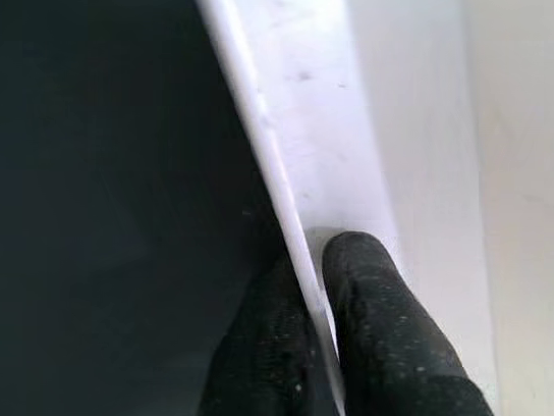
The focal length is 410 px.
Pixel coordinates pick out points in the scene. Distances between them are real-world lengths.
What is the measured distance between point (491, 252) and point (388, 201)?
0.171ft

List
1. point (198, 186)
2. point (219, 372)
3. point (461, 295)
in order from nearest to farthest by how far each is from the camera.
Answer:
point (219, 372), point (198, 186), point (461, 295)

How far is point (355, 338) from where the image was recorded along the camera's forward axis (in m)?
0.061

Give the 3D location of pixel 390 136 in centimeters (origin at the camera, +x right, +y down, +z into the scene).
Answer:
(3.0, -1.9, 10.9)

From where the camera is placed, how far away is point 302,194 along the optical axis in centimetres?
9.7

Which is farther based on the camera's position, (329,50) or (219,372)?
(329,50)

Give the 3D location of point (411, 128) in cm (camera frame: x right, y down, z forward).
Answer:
(3.9, -2.3, 11.9)

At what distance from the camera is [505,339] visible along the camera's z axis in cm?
13.7

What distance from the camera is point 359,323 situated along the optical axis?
62 millimetres

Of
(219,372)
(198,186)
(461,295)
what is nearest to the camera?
(219,372)

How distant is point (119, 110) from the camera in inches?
3.04

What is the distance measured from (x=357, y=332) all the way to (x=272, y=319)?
1.3 centimetres

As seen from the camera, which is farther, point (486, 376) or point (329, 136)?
point (486, 376)

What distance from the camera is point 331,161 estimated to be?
0.101 metres

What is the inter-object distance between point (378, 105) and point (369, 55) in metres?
0.013

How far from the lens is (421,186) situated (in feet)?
0.369

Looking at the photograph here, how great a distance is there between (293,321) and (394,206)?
2.19 inches

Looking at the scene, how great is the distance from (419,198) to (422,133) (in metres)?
0.023

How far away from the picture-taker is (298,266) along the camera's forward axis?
3.03 inches

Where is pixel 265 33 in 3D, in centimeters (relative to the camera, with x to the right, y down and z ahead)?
(-0.2, -3.6, 8.7)

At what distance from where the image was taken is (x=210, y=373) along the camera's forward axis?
0.068 m

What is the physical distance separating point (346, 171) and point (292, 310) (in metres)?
0.047
